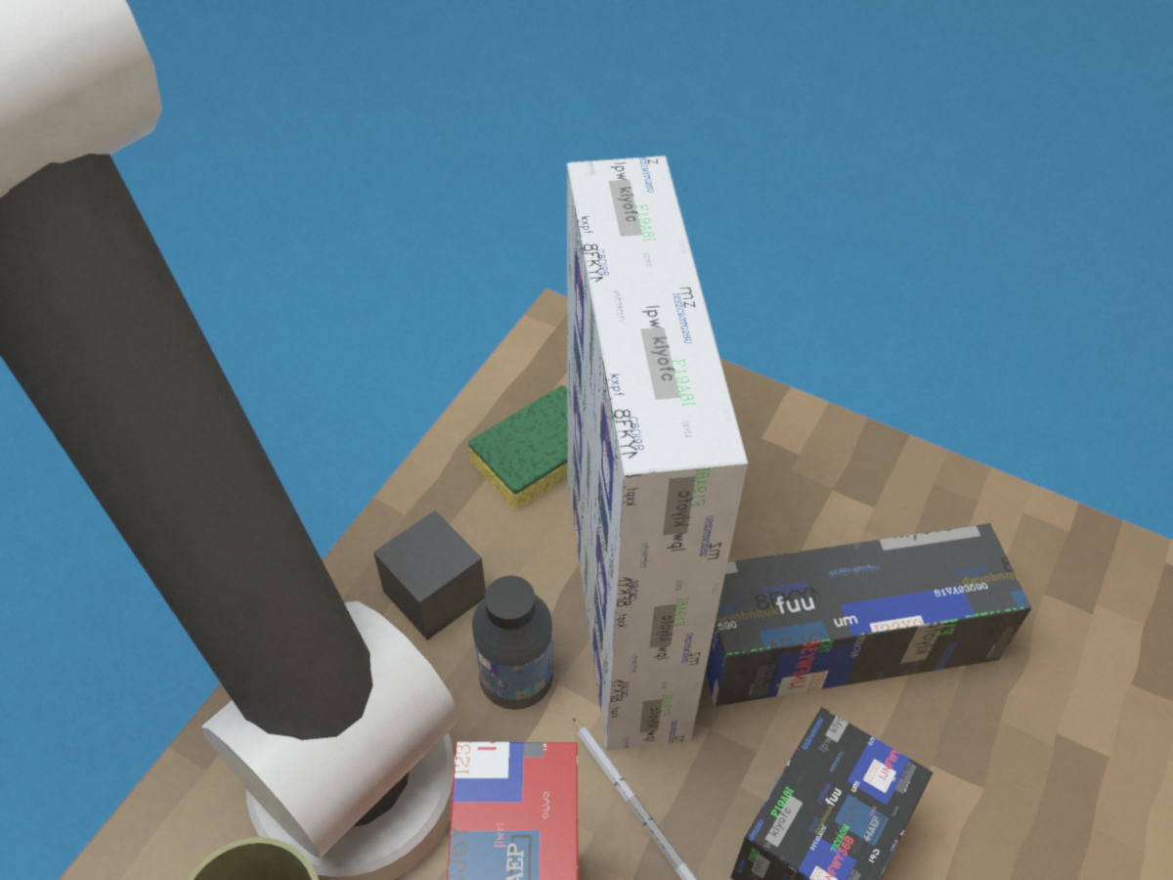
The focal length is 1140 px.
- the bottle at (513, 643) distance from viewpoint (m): 0.684
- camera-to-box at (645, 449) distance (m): 0.502
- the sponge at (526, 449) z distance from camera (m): 0.843
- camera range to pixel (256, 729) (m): 0.581
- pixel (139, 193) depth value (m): 2.179
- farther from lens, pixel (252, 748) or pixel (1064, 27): pixel (1064, 27)
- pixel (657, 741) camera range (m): 0.724
